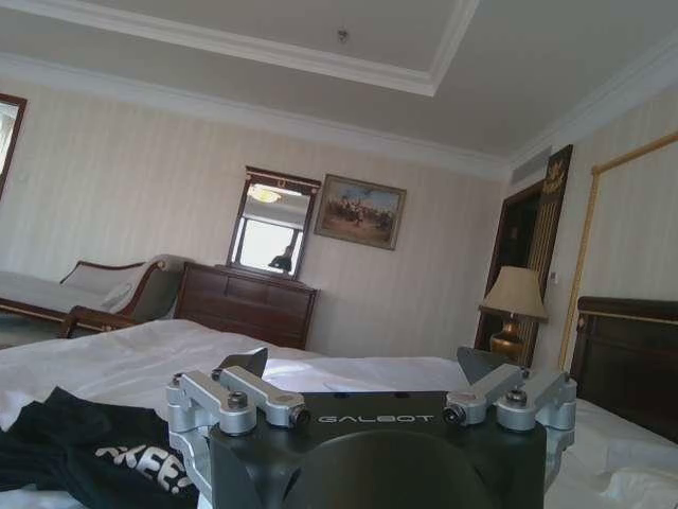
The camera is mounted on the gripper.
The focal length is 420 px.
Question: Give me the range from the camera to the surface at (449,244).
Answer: 388.6 cm.

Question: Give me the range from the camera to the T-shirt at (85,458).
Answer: 59.5 cm.

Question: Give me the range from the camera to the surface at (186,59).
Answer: 323.7 cm.

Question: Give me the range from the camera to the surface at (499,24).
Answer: 215.3 cm.

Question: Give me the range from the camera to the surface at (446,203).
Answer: 390.5 cm.

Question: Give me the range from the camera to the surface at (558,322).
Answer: 246.0 cm.

